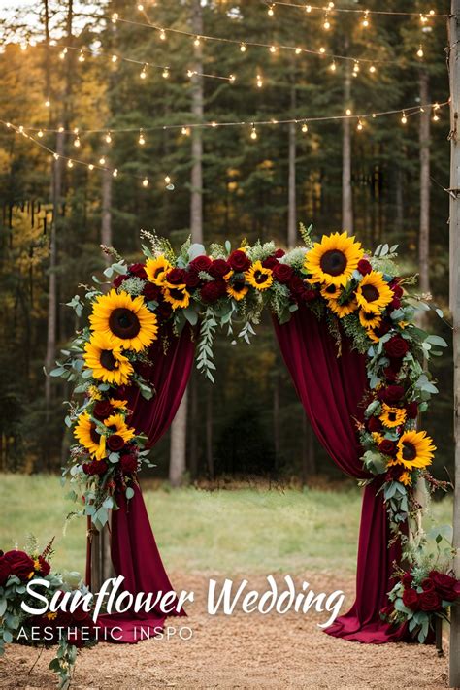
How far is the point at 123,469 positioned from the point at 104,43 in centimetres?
1003

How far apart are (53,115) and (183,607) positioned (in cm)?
947

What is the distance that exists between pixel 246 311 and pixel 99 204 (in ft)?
29.8

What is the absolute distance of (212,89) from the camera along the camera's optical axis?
14.3m

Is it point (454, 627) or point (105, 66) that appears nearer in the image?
point (454, 627)

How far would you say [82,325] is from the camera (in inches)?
542

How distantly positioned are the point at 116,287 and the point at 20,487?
6867mm

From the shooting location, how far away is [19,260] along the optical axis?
13.5 m

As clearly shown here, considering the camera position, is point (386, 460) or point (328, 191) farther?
point (328, 191)

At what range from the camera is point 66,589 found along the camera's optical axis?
4.22 meters

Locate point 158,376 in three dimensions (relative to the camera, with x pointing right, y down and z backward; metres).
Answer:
(-0.50, 0.22, -5.70)

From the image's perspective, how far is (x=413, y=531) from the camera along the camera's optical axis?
5.34 metres

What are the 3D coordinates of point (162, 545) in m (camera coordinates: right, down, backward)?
(-0.83, 2.48, -9.98)

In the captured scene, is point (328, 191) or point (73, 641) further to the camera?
point (328, 191)

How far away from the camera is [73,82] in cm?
1348

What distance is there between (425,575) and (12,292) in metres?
10.1

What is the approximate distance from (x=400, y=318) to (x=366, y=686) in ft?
7.47

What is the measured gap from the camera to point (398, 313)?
210 inches

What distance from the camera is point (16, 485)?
1170cm

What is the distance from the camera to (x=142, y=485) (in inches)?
479

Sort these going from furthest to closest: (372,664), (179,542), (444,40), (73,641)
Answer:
(444,40)
(179,542)
(372,664)
(73,641)

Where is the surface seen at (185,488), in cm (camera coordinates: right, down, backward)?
(-64, 208, -1173)

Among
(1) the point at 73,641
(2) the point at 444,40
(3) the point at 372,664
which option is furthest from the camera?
(2) the point at 444,40
